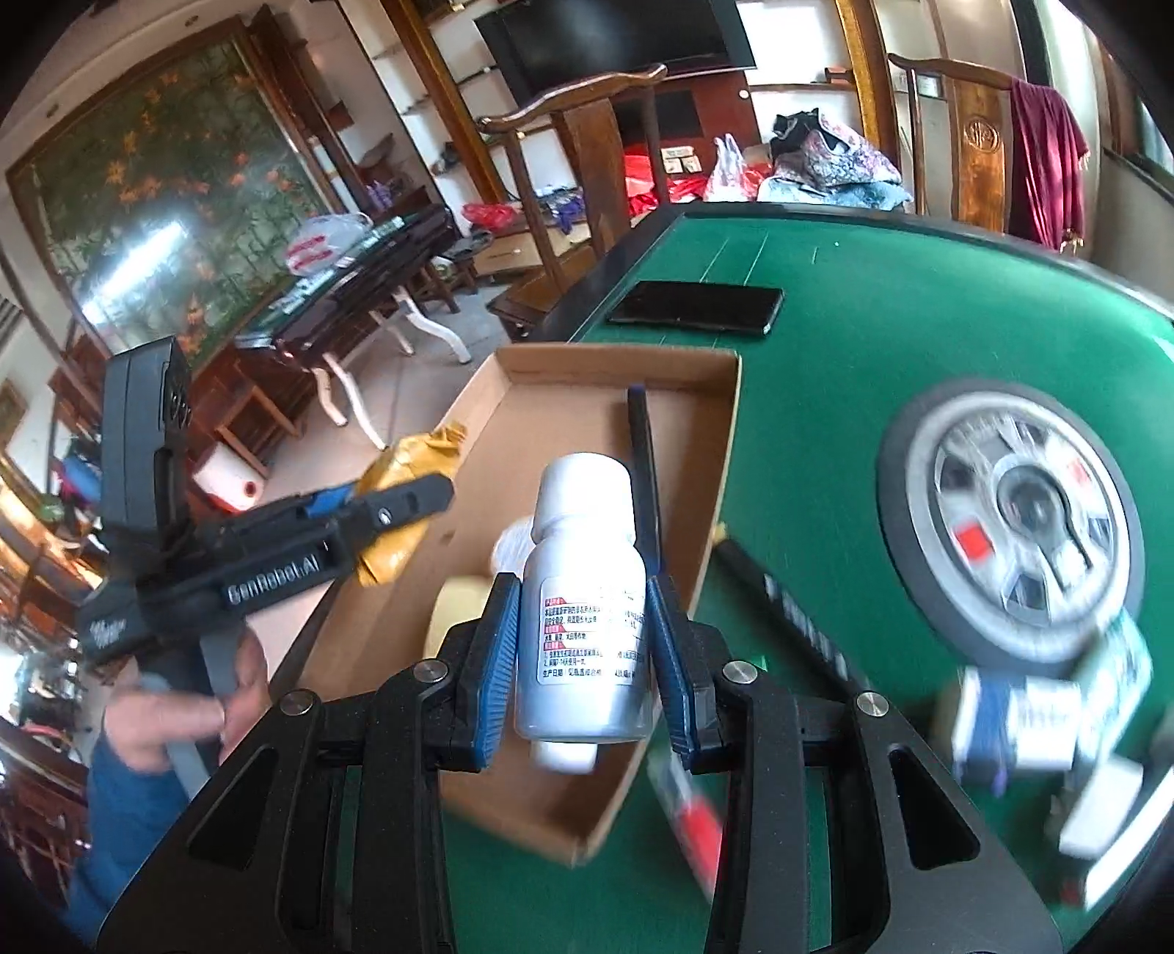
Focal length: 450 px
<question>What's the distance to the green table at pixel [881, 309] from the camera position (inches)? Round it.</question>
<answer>12 in.</answer>
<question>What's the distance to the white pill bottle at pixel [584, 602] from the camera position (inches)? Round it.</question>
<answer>4 in.</answer>
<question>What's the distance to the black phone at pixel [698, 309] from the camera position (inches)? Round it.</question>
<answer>15 in.</answer>
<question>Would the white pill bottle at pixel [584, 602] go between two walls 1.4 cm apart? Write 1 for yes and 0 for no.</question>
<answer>0</answer>
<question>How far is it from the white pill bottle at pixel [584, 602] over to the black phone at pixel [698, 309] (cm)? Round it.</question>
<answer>34 cm.</answer>
